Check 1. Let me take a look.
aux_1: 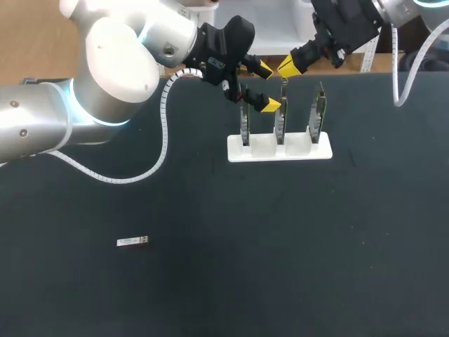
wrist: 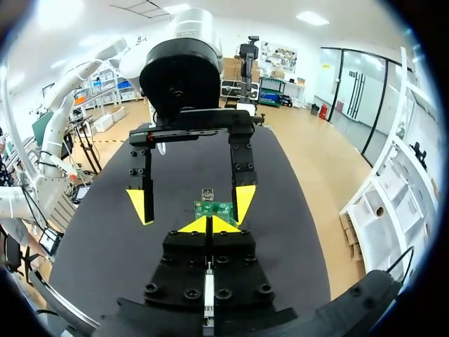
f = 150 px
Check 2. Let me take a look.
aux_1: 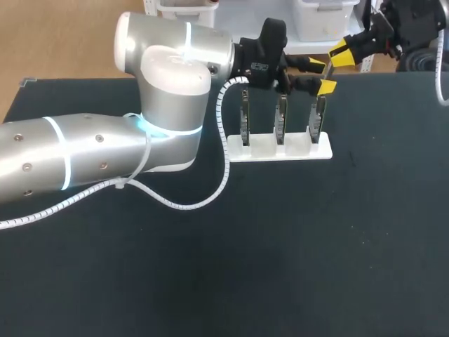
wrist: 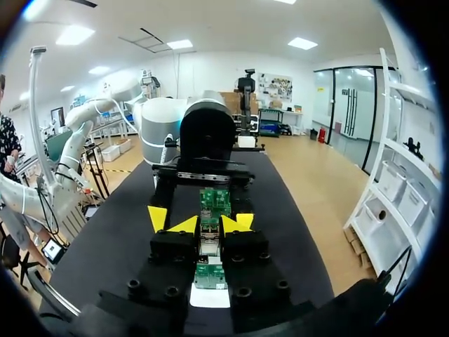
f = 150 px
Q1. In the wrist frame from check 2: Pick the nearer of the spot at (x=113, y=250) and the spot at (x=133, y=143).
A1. The spot at (x=113, y=250) sits closer.

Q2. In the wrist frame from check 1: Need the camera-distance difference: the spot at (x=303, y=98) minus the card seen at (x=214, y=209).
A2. 352.6 cm more distance.

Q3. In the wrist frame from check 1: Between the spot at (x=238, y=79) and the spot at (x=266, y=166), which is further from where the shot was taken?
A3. The spot at (x=238, y=79) is further away.

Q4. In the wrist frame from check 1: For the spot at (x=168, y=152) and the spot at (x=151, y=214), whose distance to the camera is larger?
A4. The spot at (x=168, y=152), it's more distant.

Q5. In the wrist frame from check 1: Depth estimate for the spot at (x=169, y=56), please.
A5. Around 7.9 cm.

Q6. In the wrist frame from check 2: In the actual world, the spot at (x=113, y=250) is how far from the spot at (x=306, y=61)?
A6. Best guess: 553.0 cm.

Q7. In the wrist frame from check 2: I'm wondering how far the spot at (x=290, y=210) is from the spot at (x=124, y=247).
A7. Best guess: 48.1 cm.

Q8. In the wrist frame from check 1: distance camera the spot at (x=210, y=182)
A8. Roughly 41.4 cm.

